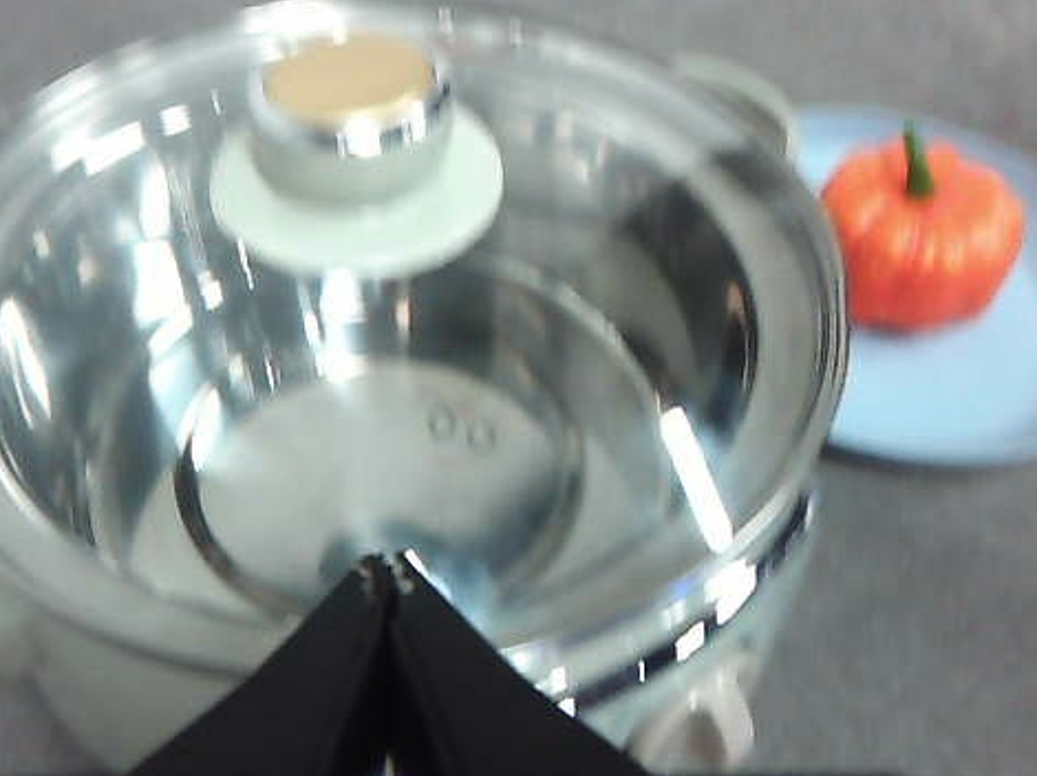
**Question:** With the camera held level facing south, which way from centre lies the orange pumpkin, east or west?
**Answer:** west

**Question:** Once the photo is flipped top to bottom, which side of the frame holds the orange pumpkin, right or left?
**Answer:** right

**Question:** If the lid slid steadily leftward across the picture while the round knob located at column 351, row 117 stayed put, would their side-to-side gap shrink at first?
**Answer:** yes

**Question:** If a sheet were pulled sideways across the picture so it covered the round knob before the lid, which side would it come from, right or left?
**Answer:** left

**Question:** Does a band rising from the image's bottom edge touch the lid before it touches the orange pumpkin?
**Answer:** yes

